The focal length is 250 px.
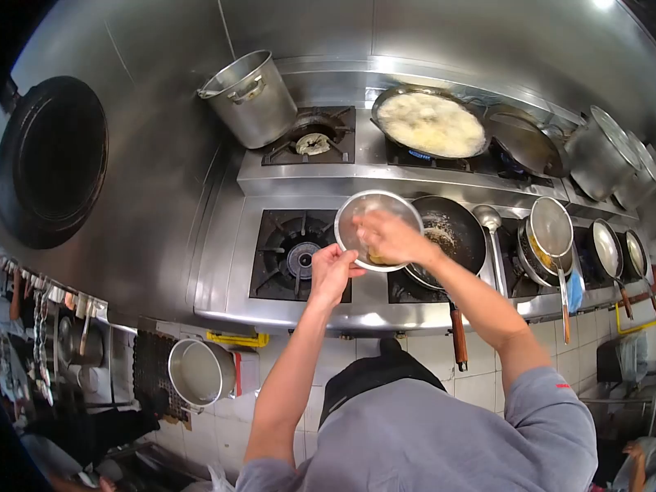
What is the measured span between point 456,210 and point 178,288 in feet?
2.924

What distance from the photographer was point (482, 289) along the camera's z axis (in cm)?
33.8

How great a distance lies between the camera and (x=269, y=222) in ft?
2.665

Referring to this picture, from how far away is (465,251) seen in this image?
69.1cm

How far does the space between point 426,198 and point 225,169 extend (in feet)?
2.383

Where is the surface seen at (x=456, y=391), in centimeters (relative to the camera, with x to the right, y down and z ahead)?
(74.1, 87.9, 117.9)

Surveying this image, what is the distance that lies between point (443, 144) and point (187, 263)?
0.842m

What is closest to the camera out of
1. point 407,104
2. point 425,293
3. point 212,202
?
point 425,293

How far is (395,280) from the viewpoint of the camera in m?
0.688

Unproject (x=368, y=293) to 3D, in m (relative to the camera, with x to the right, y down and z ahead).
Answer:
(0.116, 0.138, 0.715)

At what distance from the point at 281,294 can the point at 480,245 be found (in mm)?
615

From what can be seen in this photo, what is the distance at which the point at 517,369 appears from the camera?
0.241 metres

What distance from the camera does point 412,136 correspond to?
26.00 inches

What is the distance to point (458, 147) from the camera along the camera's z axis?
0.624m

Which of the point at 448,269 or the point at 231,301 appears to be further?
the point at 231,301

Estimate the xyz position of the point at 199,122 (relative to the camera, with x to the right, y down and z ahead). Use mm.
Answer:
(-446, -412, 700)

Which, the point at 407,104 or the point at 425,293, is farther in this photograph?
the point at 407,104

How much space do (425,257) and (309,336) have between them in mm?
232

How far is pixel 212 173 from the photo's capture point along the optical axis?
80.1cm

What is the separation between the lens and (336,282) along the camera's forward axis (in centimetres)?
40.8

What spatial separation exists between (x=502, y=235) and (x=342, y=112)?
2.435 ft

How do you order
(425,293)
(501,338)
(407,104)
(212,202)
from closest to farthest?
1. (501,338)
2. (425,293)
3. (407,104)
4. (212,202)
